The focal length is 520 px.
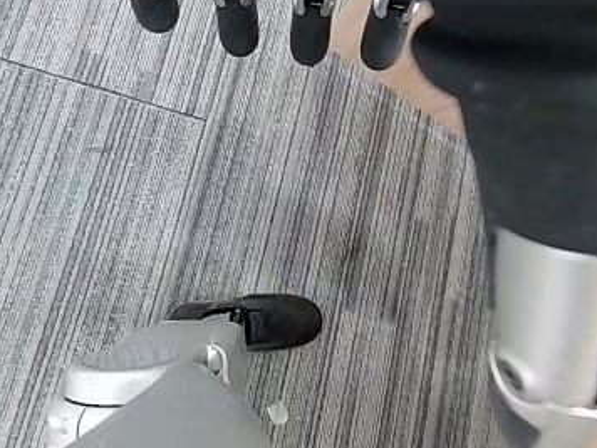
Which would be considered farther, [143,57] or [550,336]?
[143,57]

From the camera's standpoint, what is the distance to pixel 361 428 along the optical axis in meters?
0.68

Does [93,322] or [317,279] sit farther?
[317,279]

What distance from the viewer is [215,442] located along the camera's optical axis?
0.794 feet

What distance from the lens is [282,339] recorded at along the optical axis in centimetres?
63.8

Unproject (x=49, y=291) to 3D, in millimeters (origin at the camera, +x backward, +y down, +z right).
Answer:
(-597, 77, -287)

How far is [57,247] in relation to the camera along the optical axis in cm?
60.4

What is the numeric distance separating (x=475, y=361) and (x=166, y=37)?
0.59 metres

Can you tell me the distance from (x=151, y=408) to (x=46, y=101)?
1.558ft

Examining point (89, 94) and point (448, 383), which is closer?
point (89, 94)

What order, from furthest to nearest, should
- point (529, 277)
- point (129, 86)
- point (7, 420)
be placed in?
1. point (129, 86)
2. point (7, 420)
3. point (529, 277)

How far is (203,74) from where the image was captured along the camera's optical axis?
0.67 metres

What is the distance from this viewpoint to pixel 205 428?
0.851 ft

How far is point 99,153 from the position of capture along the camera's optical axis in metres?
0.63

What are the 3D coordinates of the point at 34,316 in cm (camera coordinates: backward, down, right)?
(-59.1, 10.4, -30.0)

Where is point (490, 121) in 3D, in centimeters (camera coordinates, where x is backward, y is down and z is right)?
(-6.3, -1.2, 2.3)

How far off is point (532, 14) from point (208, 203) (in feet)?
2.03

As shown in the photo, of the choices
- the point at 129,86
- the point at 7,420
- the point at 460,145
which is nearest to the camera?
the point at 7,420

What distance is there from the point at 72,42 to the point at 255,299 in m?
0.39

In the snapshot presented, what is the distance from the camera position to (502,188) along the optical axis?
0.07m

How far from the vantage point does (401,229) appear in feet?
2.36

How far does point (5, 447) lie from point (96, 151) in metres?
0.34

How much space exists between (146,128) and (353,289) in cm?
33.5
